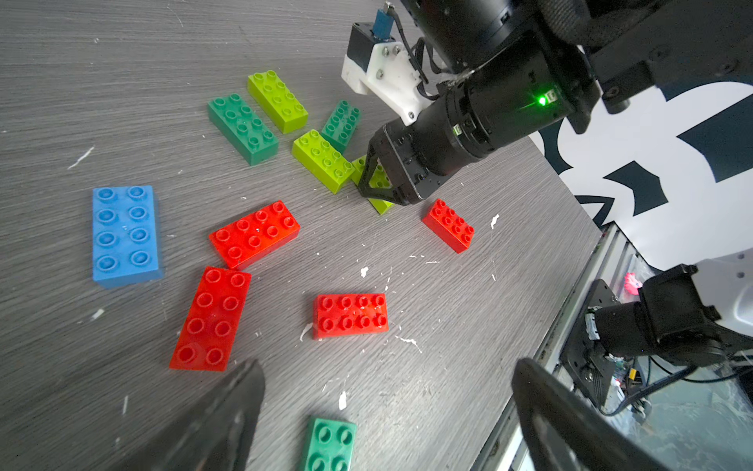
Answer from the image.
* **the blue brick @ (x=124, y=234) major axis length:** 0.065 m
